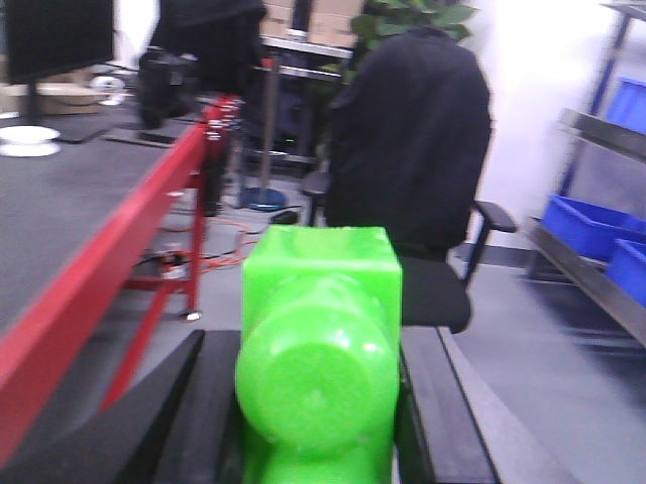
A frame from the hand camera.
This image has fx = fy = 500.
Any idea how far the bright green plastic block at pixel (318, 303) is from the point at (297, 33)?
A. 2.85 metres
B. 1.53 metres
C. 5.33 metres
A.
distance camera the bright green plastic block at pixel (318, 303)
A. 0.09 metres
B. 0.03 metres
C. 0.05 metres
A.
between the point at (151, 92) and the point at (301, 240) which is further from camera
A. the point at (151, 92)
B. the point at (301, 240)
A.
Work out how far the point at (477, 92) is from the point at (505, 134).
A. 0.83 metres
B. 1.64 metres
A.
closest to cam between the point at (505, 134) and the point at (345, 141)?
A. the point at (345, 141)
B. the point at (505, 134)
A.
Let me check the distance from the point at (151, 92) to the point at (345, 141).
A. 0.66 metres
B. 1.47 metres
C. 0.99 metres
A.
